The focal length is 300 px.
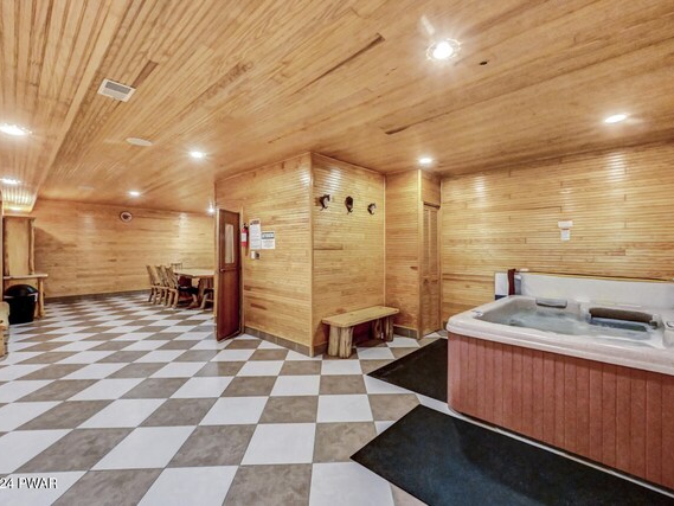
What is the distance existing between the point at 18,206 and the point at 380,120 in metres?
8.95

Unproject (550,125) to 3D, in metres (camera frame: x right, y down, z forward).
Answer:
(1.95, -1.16, 2.66)

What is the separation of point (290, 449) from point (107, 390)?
1.92 metres

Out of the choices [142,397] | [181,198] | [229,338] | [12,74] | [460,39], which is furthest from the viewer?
[181,198]

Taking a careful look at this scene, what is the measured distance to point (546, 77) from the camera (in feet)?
6.31

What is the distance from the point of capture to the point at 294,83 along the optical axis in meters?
2.06

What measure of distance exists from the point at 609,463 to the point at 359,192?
3.40m

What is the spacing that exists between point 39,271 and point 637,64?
10.2 m

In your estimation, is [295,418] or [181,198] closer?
[295,418]

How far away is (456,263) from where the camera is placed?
446 cm

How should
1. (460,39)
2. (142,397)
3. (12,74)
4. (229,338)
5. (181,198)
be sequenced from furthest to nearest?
(181,198) → (229,338) → (142,397) → (12,74) → (460,39)

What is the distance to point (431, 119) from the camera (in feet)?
8.46

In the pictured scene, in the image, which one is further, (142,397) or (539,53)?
(142,397)

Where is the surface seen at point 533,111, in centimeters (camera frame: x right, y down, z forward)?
(162, -116, 241)

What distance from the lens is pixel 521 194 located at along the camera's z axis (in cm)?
382

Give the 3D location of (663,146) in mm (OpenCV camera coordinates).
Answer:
(3341, -1087, 2926)

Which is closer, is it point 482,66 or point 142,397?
point 482,66

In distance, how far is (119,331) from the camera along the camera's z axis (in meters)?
4.73

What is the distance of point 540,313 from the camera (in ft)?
11.1

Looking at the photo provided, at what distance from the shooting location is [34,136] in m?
3.11

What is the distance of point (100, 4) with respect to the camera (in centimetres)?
145

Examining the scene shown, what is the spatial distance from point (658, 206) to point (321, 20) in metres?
3.76

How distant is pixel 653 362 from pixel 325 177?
3.16 meters
